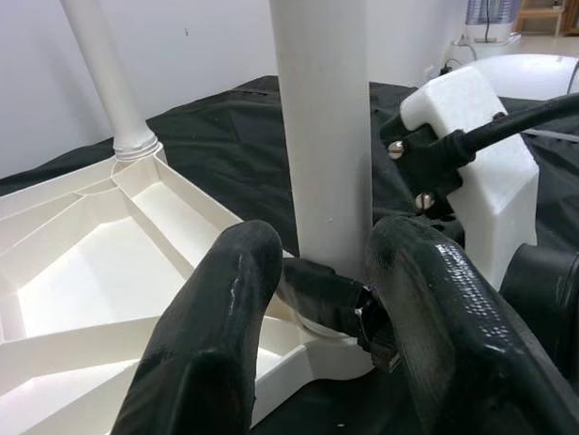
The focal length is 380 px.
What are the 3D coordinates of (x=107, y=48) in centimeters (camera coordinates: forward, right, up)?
(33.9, -16.2, 15.0)

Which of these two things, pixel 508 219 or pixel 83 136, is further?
pixel 83 136

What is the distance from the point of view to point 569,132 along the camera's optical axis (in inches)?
14.43

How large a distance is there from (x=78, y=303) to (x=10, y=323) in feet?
0.127

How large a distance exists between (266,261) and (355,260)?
0.080m

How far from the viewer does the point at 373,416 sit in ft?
0.575

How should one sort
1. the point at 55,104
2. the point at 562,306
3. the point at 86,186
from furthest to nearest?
1. the point at 55,104
2. the point at 86,186
3. the point at 562,306

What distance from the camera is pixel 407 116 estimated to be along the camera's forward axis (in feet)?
0.437

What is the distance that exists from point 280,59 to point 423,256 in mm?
89

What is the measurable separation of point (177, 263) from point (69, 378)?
0.091 meters

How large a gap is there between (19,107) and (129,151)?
0.652ft

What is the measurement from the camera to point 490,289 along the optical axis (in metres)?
0.062

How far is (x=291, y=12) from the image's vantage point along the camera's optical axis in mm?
116

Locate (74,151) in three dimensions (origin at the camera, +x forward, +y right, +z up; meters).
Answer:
(0.473, -0.266, 0.081)

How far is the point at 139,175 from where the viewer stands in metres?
0.356

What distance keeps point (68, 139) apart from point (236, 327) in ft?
1.733

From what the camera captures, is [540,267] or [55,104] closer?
[540,267]

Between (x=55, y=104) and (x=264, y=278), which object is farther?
(x=55, y=104)

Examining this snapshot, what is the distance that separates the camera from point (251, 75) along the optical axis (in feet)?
2.259

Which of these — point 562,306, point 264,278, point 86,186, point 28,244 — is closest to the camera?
point 264,278

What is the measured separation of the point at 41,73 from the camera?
0.459 metres

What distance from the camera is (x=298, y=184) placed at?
0.487ft

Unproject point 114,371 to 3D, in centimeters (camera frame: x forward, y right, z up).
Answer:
(20.2, -9.2, -8.1)
